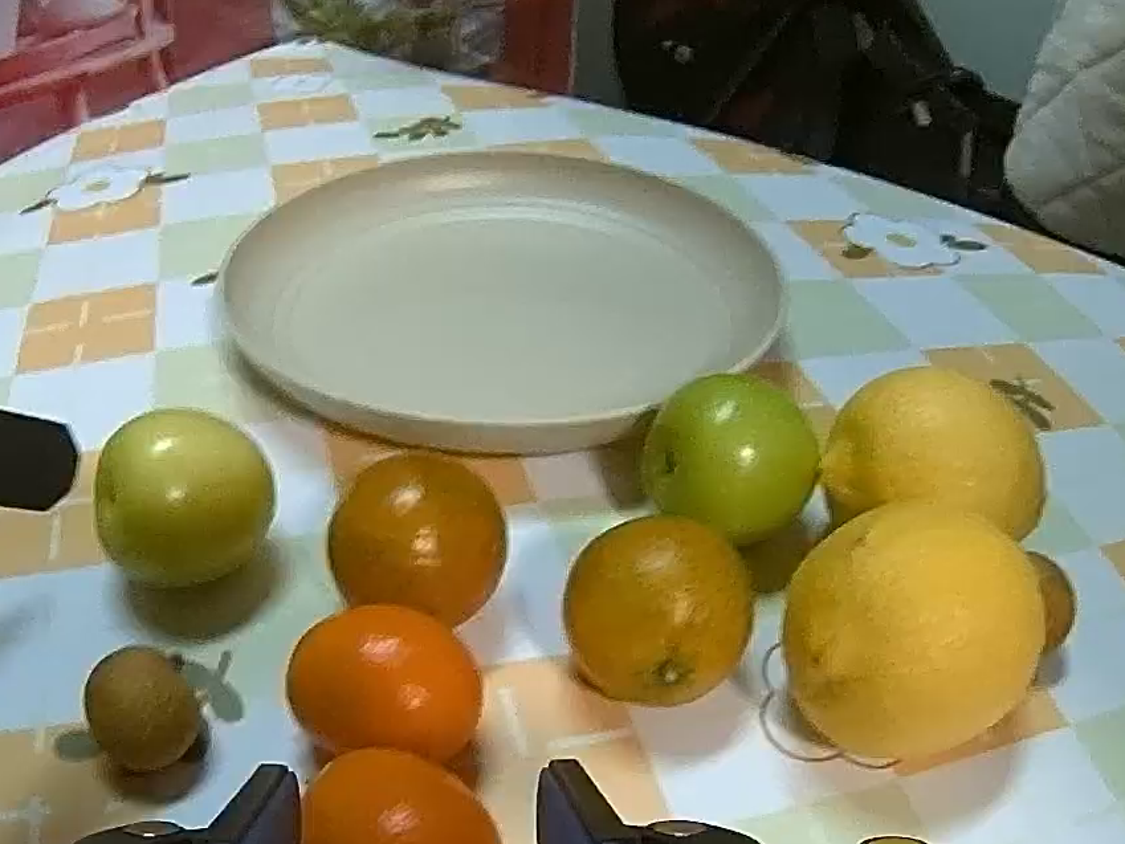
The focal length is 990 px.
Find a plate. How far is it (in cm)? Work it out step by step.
Position in the image: (504, 290)
Endpoints: (216, 303), (786, 303)
Size in the image = 786 - 216 = 570 px
True size ≈ 19.4 cm
Depth = focal length × true size / size in the image = 990 × 19.4 / 570 = 33.7 cm
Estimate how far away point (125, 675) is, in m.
0.211
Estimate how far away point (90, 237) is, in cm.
42.6
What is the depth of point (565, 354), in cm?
32.6
